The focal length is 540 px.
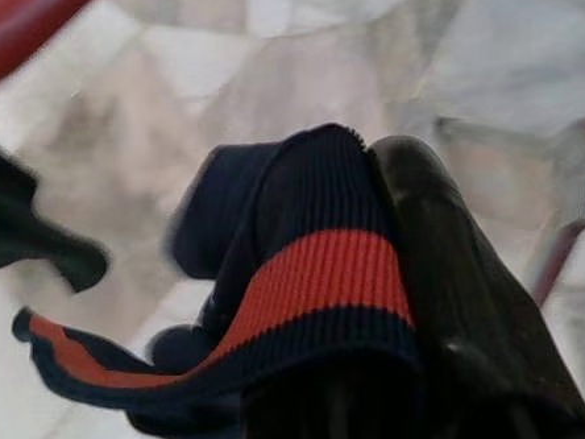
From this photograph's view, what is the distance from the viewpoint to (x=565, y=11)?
2.931 feet

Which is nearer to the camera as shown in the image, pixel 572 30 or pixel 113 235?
pixel 113 235

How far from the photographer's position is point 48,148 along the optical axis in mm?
769

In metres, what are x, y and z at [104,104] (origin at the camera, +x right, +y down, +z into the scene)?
(-0.283, -0.172, 0.797)

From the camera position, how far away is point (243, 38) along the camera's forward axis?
851 mm

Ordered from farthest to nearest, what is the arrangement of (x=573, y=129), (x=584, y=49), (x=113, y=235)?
(x=584, y=49) → (x=113, y=235) → (x=573, y=129)

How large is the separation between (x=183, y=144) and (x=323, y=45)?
0.277m

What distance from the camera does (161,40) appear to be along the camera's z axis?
84.2 centimetres

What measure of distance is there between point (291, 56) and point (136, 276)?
0.415 metres

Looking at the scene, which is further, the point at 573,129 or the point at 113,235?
the point at 113,235

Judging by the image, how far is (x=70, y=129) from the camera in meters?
0.780

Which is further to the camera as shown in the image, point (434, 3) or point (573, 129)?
point (434, 3)

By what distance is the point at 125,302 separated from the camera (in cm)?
70.3

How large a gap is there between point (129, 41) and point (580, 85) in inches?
28.41

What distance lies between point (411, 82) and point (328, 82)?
0.132 m

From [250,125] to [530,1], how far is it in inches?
20.57

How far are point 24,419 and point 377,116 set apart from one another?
0.632 metres

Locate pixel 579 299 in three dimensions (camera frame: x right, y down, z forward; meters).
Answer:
(0.411, 0.115, 0.779)

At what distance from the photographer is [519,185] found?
0.813 m

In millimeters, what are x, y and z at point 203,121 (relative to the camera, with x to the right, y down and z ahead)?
(-134, -147, 801)

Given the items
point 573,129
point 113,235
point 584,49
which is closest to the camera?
point 573,129

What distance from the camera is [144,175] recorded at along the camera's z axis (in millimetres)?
765

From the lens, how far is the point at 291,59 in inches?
33.23
